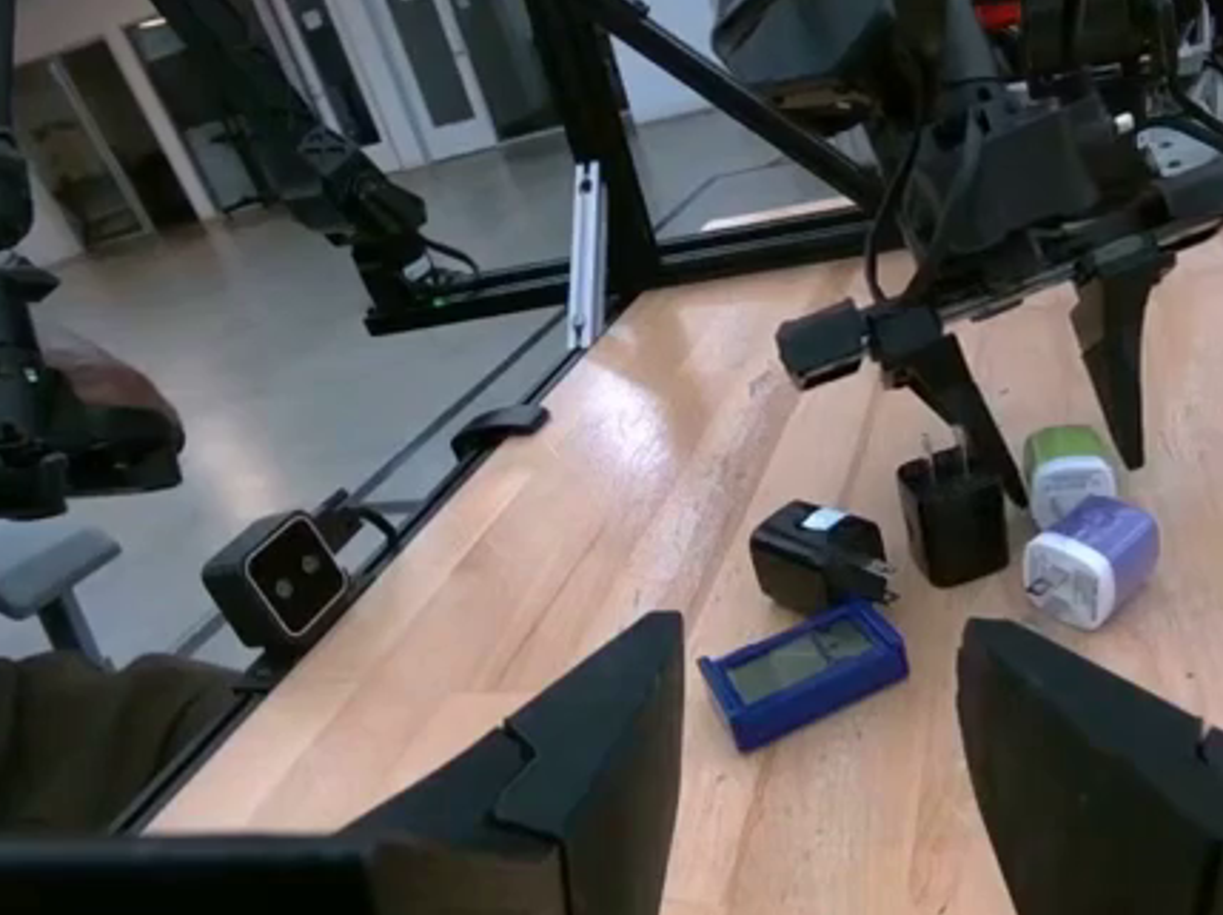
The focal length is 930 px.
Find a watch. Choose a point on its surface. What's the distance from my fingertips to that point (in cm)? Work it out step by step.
Where the fingertips would meet: at (817, 649), depth ≈ 10.9 cm
Watch: at (802, 671), depth ≈ 29.9 cm
Forward = object depth - fingertip depth = 29.9 - 10.9 = 19.0 cm
Right of the fingertips ≈ 1.4 cm
Down from the fingertips ≈ 3.9 cm
Distance = sqrt(forward^2 + right^2 + down^2) = sqrt(19.0^2 + 1.4^2 + 3.9^2) = 19.4 cm
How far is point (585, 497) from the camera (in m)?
0.47
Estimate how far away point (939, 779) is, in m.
0.26
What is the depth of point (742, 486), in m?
0.44
